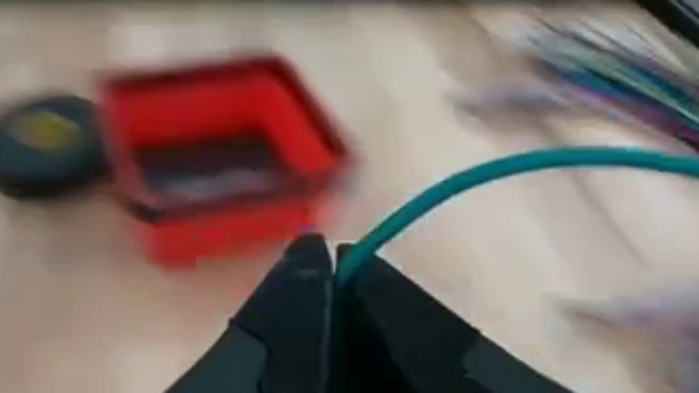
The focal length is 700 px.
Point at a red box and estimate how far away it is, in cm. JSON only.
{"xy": [229, 155], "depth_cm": 41.0}
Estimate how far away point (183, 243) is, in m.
0.335
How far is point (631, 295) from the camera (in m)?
0.357
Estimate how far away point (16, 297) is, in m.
0.327
